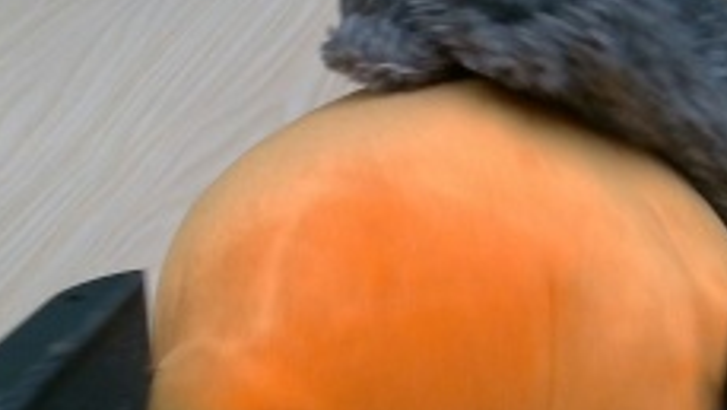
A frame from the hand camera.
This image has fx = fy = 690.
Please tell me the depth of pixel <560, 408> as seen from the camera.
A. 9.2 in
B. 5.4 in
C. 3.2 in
C

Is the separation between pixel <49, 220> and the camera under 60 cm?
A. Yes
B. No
A

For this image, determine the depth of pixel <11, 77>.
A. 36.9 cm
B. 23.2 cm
A

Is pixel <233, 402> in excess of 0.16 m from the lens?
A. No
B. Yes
A

